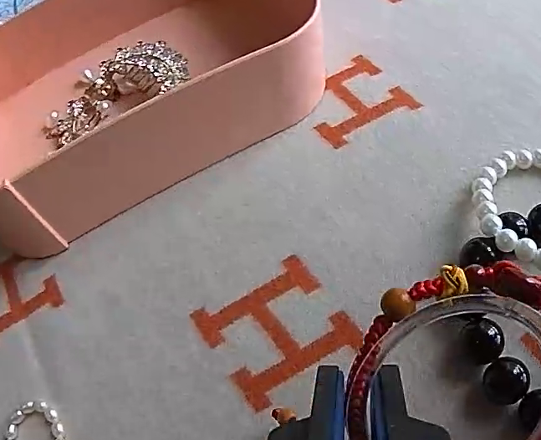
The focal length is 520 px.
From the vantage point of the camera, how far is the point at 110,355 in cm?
18.3

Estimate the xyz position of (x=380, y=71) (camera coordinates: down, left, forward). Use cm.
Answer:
(-7.1, -5.0, 23.3)

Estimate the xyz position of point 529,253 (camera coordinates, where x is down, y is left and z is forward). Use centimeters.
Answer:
(1.1, -9.0, 16.3)

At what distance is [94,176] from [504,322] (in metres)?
0.162

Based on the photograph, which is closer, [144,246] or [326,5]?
[144,246]

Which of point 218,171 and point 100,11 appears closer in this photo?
point 218,171

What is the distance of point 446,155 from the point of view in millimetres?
202

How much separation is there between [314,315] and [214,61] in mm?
145

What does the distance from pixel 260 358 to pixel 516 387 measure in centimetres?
8.6

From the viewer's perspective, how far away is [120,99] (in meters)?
0.251

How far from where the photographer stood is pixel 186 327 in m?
0.184

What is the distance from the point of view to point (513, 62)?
0.224 metres

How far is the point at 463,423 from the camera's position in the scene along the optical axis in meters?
0.147

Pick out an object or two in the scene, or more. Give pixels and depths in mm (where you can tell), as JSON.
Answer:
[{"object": "pink tray", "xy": [265, 78], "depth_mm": 196}, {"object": "orange-H blanket", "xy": [181, 229], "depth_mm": 206}, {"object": "clear bangle", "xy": [475, 309]}, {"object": "red cord bracelet", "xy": [526, 283]}]

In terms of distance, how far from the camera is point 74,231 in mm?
210

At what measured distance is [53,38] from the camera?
26.5 cm

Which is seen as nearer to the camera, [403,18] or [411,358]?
[411,358]

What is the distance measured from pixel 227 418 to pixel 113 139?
0.354ft
